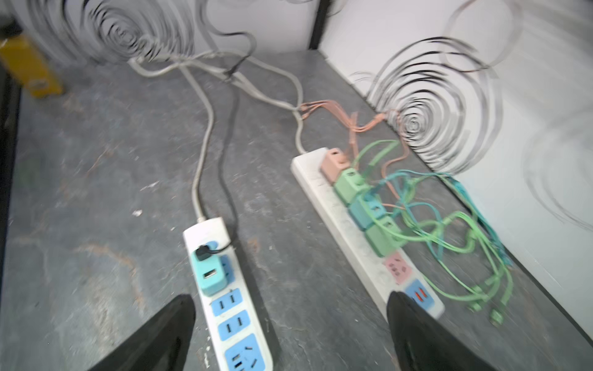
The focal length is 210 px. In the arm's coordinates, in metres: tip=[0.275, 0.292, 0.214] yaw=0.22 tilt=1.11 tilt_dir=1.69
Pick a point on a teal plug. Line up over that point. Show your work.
Teal plug: pixel (207, 264)
Spot straight below the gripper: (256, 328)
Offset right in the picture ≈ -0.060 m
Offset up in the picture ≈ 0.049 m
Picture right, in the arm's axes = (cos(yaw), sin(yaw)) = (cos(0.22), sin(0.22)) = (0.976, 0.218)
Picture up, in the arm's axes = (-sin(yaw), cos(yaw)) = (-0.218, 0.976)
Move = offset right · picture right + offset up · picture up = -0.060 · (0.976, 0.218) + 0.049 · (-0.218, 0.976) = (-0.069, 0.035) m
Goal = tip + move = (0.275, 0.292) + (-0.069, 0.035) = (0.206, 0.327) m
Length of the move = √((-0.069)² + 0.035²) = 0.077 m
Already lined up (within 0.02 m)? 0.077 ≥ 0.02, so no
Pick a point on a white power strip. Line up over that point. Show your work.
White power strip: pixel (369, 266)
Spot straight below the gripper: (256, 328)
Offset right in the picture ≈ 0.155 m
Offset up in the picture ≈ 0.071 m
Picture right, in the arm's axes = (cos(yaw), sin(yaw)) = (cos(0.22), sin(0.22)) = (0.976, 0.218)
Picture up, in the arm's axes = (-sin(yaw), cos(yaw)) = (-0.218, 0.976)
Move = offset right · picture right + offset up · picture up = 0.155 · (0.976, 0.218) + 0.071 · (-0.218, 0.976) = (0.136, 0.103) m
Goal = tip + move = (0.275, 0.292) + (0.136, 0.103) = (0.411, 0.395) m
Length of the move = √(0.136² + 0.103²) = 0.171 m
Already lined up (within 0.02 m)? 0.171 ≥ 0.02, so no
